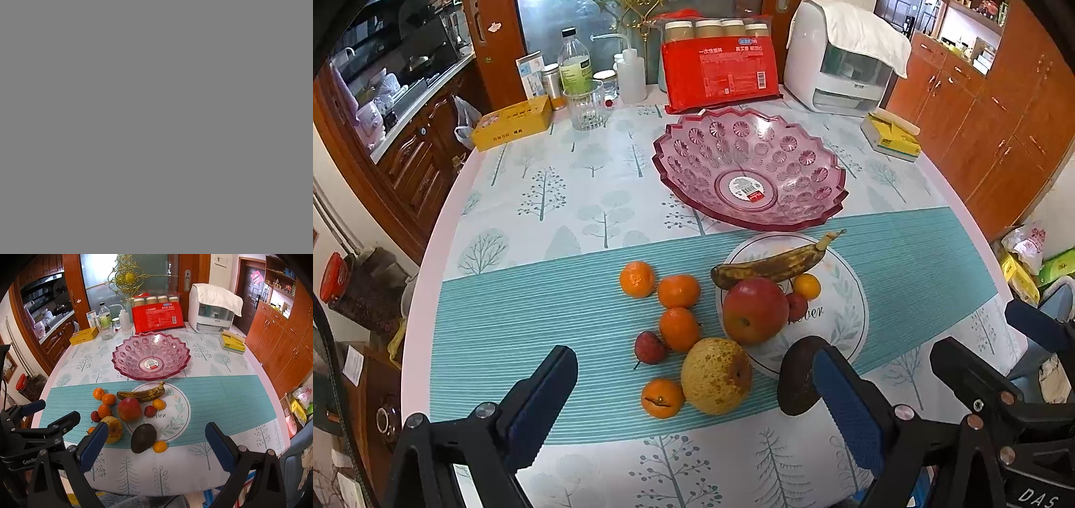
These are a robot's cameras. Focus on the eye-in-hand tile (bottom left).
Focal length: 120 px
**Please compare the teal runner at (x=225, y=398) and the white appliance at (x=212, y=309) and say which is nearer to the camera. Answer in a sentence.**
The nearer to the camera, of the teal runner at (x=225, y=398) and the white appliance at (x=212, y=309), is the teal runner.

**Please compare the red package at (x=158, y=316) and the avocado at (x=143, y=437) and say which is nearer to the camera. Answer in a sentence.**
The nearer to the camera, of the red package at (x=158, y=316) and the avocado at (x=143, y=437), is the avocado.

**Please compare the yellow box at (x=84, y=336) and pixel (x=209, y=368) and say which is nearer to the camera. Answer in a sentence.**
The nearer to the camera, of the yellow box at (x=84, y=336) and pixel (x=209, y=368), is pixel (x=209, y=368).

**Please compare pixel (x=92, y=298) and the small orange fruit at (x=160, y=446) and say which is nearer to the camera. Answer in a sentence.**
The nearer to the camera, of pixel (x=92, y=298) and the small orange fruit at (x=160, y=446), is the small orange fruit at (x=160, y=446).

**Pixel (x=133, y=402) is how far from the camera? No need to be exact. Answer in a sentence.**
Pixel (x=133, y=402) has a depth from the camera of 30 centimetres.

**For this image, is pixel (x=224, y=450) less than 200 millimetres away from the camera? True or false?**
true

